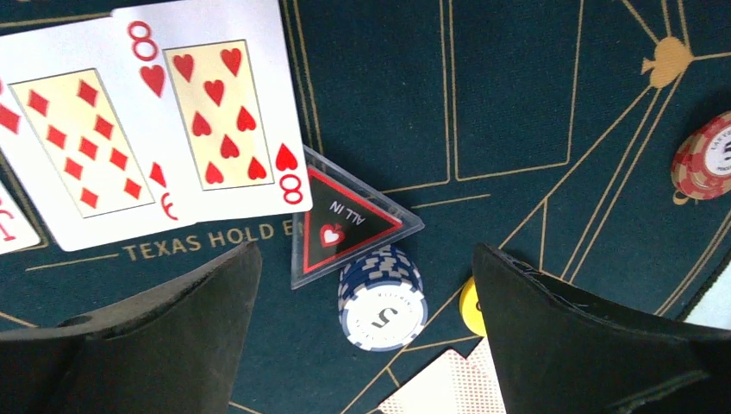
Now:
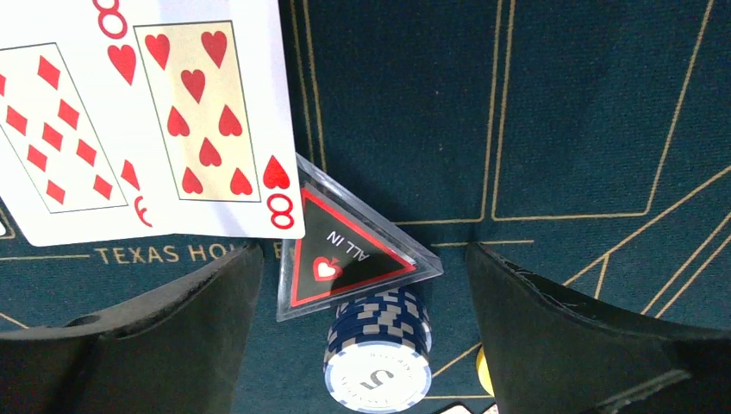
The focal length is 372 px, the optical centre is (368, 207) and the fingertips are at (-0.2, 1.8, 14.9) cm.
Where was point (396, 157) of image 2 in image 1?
[378, 137]
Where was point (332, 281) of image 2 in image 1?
[336, 245]
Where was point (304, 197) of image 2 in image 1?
[310, 175]
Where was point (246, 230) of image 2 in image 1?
[262, 210]
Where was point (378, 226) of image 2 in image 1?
[368, 194]
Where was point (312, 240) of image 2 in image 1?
[317, 211]
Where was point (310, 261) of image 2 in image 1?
[317, 230]
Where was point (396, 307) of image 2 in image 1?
[392, 258]
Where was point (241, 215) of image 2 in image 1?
[257, 197]
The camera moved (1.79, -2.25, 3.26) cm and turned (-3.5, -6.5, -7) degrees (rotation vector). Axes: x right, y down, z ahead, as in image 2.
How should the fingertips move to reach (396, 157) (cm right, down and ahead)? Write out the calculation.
In image 1: (378, 137)
Lens distortion: small
With the camera's turn undone = (378, 137) rotated by (3.5, 6.5, 7) degrees = (431, 117)
Disparity in y = 117 - 157 = -40 px
Pixels from centre = 117 - 207 = -90 px
Depth = (focal length * move down - pixels from centre * move ahead) / disparity = (372 * (-2.25) - (-90) * 3.26) / (-40) = (-837 - (-293.4)) / (-40) = -543.6 / (-40) = 13.6 cm
Right of the camera = (x - centre x) * depth / focal length = (396 - 368) * 13.6 / 372 = 1.0 cm
Down from the camera = (y - centre y) * depth / focal length = (157 - 207) * 13.6 / 372 = -1.8 cm
Offset = (right, down, depth) - fingertips = (1.0, -1.8, 13.6) - (-0.2, 1.8, 14.9) = (1.2, -3.6, -1.3) cm
Would closing now pinch that exact spot? no
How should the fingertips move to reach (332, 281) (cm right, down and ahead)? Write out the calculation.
In image 1: (336, 245)
Lens distortion: small
With the camera's turn undone = (336, 245) rotated by (3.5, 6.5, 7) degrees = (375, 221)
Disparity in y = 221 - 281 = -60 px
Pixels from centre = 221 - 207 = 14 px
Depth = (focal length * move down - pixels from centre * move ahead) / disparity = (372 * (-2.25) - 14 * 3.26) / (-60) = (-837 - 45.64) / (-60) = -882.64 / (-60) = 14.7 cm
Right of the camera = (x - centre x) * depth / focal length = (332 - 368) * 14.7 / 372 = -1.4 cm
Down from the camera = (y - centre y) * depth / focal length = (281 - 207) * 14.7 / 372 = 2.9 cm
Offset = (right, down, depth) - fingertips = (-1.4, 2.9, 14.7) - (-0.2, 1.8, 14.9) = (-1.2, 1.1, -0.2) cm
Would closing now pinch that exact spot? yes
